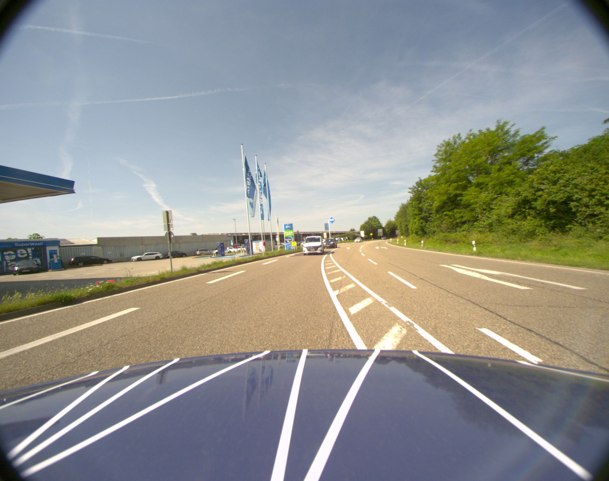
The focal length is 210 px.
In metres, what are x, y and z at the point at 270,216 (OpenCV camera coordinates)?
(-3.84, -2.91, 23.35)

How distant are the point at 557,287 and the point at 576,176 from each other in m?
10.9

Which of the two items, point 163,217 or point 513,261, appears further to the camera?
point 513,261

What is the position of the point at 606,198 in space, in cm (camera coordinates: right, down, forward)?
(1528, -227, 1086)

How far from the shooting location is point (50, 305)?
17.8 feet

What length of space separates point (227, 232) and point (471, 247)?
51453mm

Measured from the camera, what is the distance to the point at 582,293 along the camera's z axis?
18.7ft

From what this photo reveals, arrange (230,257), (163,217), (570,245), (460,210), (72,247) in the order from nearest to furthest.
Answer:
1. (163,217)
2. (570,245)
3. (460,210)
4. (230,257)
5. (72,247)

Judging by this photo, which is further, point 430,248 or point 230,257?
point 230,257

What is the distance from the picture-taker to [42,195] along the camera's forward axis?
1155cm

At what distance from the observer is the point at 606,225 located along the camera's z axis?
10.8m

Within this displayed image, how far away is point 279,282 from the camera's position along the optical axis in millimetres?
8441

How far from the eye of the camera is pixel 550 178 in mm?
12902

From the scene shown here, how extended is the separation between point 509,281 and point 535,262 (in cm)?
527

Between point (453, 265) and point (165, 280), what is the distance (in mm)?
13980

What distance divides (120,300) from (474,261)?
16.9 metres

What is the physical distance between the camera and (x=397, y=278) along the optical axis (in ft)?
27.9

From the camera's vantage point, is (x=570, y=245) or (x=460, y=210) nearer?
(x=570, y=245)

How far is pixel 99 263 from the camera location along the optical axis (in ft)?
111

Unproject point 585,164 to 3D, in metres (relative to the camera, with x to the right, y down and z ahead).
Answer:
(19.03, -5.34, 14.56)

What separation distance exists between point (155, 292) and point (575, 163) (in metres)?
24.1

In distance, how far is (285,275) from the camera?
32.9 feet

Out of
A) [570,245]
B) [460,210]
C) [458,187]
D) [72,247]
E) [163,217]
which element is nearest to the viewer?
[163,217]
